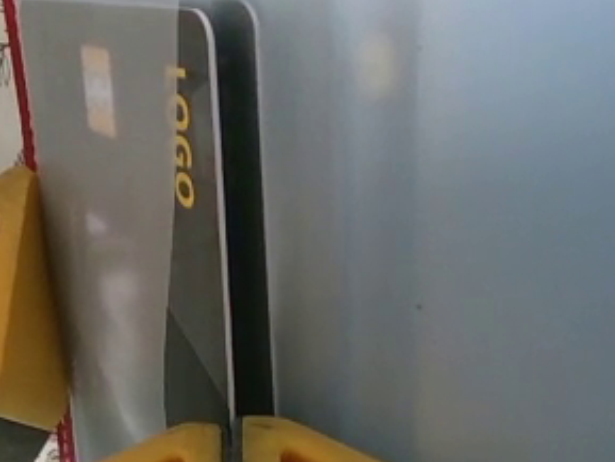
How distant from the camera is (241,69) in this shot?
0.289ft

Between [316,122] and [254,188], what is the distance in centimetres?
1.1

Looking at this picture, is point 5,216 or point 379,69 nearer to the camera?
point 379,69

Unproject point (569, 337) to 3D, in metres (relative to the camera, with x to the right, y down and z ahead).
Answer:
(0.023, 0.009, 0.077)

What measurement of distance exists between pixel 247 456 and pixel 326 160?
30 mm

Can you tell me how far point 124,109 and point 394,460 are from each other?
5.1 cm

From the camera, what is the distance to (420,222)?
0.082 meters

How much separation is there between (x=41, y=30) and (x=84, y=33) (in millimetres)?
12

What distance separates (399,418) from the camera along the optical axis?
3.59 inches

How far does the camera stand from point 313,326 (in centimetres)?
9.5

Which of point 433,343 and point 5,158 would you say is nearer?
point 433,343

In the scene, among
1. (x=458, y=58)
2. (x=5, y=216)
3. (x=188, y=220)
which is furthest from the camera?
(x=5, y=216)

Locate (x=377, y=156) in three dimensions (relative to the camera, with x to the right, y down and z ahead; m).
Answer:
(0.007, -0.007, 0.083)

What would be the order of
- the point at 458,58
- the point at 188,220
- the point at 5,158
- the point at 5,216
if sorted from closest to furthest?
the point at 458,58 → the point at 188,220 → the point at 5,216 → the point at 5,158

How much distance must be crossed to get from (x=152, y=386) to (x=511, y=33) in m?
0.068

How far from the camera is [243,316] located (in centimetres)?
9.8

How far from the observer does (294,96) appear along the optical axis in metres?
0.086

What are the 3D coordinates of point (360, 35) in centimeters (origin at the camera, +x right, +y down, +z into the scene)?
(0.5, -1.9, 8.0)

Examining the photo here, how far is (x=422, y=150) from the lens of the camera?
0.080 metres

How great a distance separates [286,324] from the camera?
0.320 feet

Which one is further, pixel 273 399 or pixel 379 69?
pixel 273 399

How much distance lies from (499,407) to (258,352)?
2.9 centimetres

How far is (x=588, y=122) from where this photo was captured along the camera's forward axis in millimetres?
70
